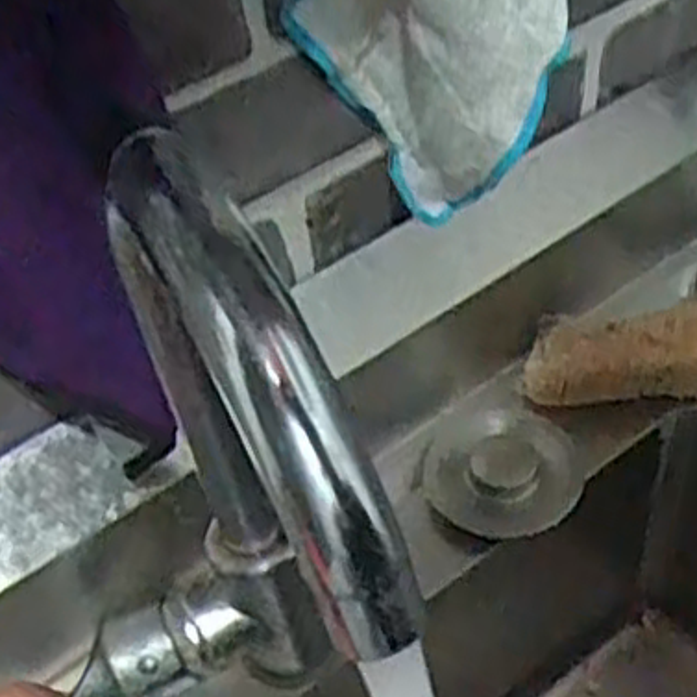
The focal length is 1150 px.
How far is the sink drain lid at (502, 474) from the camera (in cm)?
62.5
